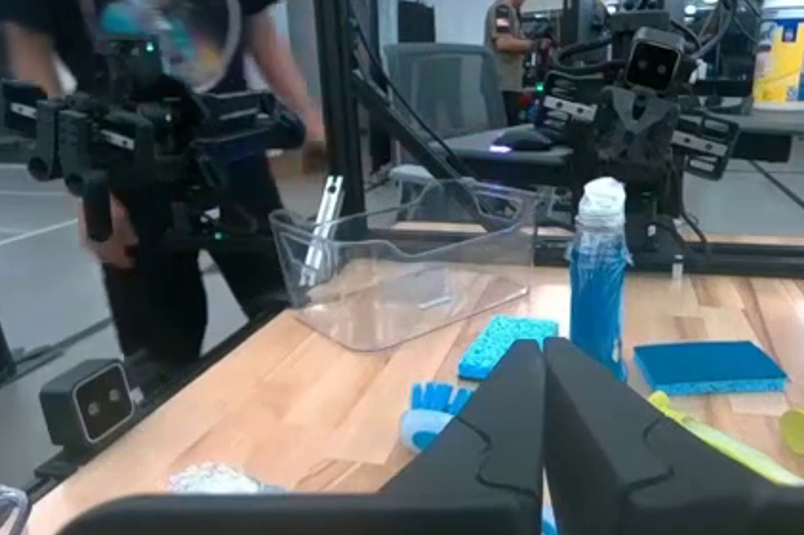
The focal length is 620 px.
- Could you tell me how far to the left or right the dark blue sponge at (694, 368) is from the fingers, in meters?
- Right: 0.158 m
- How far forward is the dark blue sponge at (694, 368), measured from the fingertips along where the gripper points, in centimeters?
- Approximately 33.7 cm
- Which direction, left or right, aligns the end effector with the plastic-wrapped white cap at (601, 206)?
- Right
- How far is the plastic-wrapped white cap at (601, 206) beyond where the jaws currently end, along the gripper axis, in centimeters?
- Approximately 21.1 cm
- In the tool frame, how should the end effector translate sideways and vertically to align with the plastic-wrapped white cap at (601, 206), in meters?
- Right: 0.049 m, down: 0.031 m
